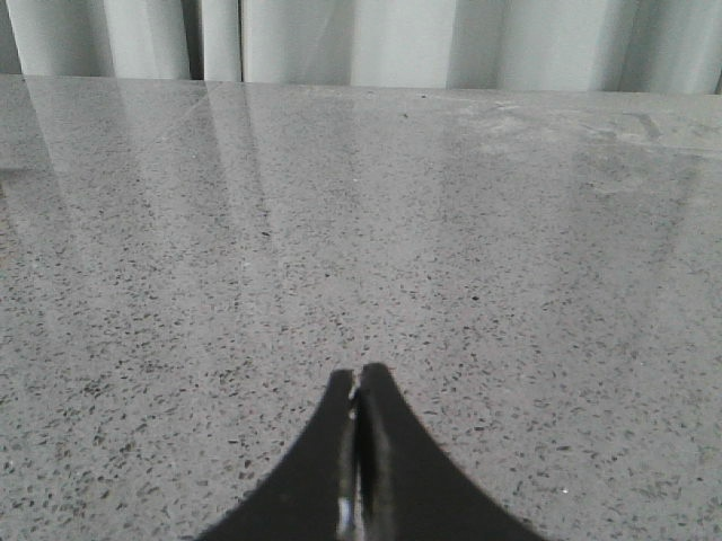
- Compared with the spot at pixel (644, 466), is the spot at pixel (657, 46) farther from the camera? True or false?
- true
- The spot at pixel (141, 68): how much farther than the spot at pixel (483, 472), in centimetres?
- 45.1 cm
- Does the spot at pixel (437, 458) or the spot at pixel (203, 312) sit farther from the camera?
- the spot at pixel (203, 312)
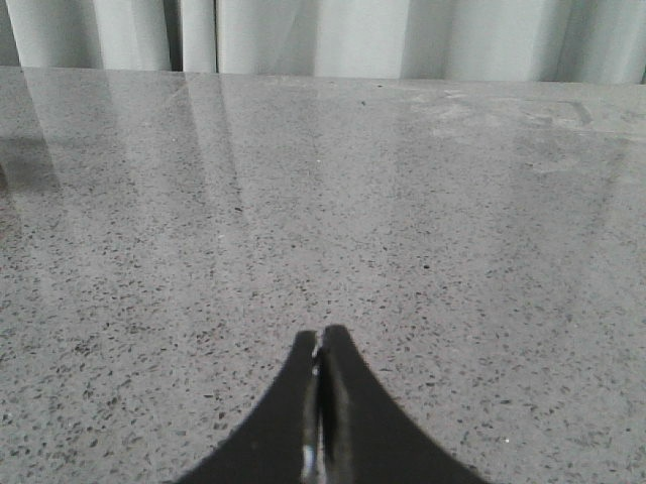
- Compared with the spot at pixel (412, 242), is the spot at pixel (229, 288) farther from the camera? True or false?
- false
- The spot at pixel (418, 108): how much farther than the spot at pixel (279, 470), in centimetres?
- 45.4 cm
- Does the spot at pixel (295, 232) or the spot at pixel (222, 65) sit farther from the camera?
- the spot at pixel (222, 65)
